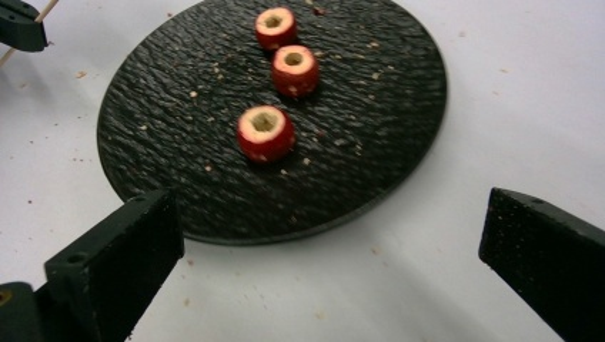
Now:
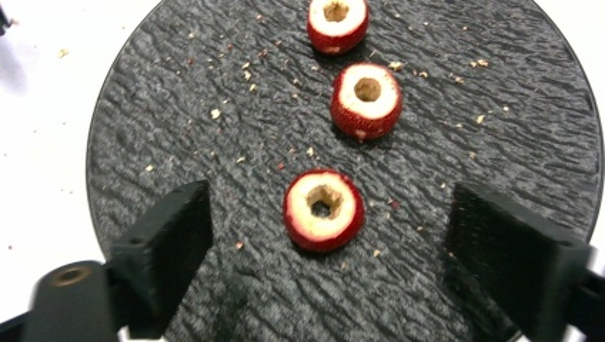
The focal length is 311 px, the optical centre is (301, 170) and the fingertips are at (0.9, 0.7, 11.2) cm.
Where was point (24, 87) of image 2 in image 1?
[51, 103]
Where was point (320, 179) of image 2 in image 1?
[261, 109]
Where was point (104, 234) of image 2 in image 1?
[109, 166]
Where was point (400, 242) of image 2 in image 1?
[325, 154]
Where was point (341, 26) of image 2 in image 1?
[277, 29]
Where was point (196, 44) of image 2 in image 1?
[180, 54]
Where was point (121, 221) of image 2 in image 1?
[121, 159]
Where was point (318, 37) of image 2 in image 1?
[263, 38]
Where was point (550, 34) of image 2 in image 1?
[413, 23]
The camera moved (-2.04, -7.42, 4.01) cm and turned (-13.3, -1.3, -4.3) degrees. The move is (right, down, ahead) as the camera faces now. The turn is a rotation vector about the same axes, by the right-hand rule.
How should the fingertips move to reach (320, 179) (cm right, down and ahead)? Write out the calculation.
In image 1: (261, 109)
Lens distortion: small
Corrected for the turn = (261, 109) rotated by (13.3, 1.3, 4.3) degrees = (273, 26)
Shift in y = 26 - 179 = -153 px
Pixels from centre = 26 - 170 = -144 px
Depth = (focal length * move down - pixels from centre * move ahead) / shift = (311 * (-7.42) - (-144) * 4.01) / (-153) = (-2307.62 - (-577.44)) / (-153) = -1730.18 / (-153) = 11.3 cm
Right of the camera = (x - centre x) * depth / focal length = (320 - 301) * 11.3 / 311 = 0.7 cm
Down from the camera = (y - centre y) * depth / focal length = (179 - 170) * 11.3 / 311 = 0.3 cm
Offset = (right, down, depth) - fingertips = (0.7, 0.3, 11.3) - (0.9, 0.7, 11.2) = (-0.2, -0.4, 0.1) cm
Is that point where the fingertips would close? yes
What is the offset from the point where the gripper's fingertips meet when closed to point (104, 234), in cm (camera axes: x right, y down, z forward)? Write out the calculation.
In image 1: (109, 166)
Lens distortion: small
Corrected for the turn = (109, 166) rotated by (13.3, 1.3, 4.3) degrees = (116, 78)
Shift in y = 78 - 234 = -156 px
Pixels from centre = 78 - 170 = -92 px
Depth = (focal length * move down - pixels from centre * move ahead) / shift = (311 * (-7.42) - (-92) * 4.01) / (-156) = (-2307.62 - (-368.92)) / (-156) = -1938.7 / (-156) = 12.4 cm
Right of the camera = (x - centre x) * depth / focal length = (104 - 301) * 12.4 / 311 = -7.9 cm
Down from the camera = (y - centre y) * depth / focal length = (234 - 170) * 12.4 / 311 = 2.6 cm
Offset = (right, down, depth) - fingertips = (-7.9, 2.6, 12.4) - (0.9, 0.7, 11.2) = (-8.8, 1.9, 1.2) cm
Is that point where the fingertips would close? no
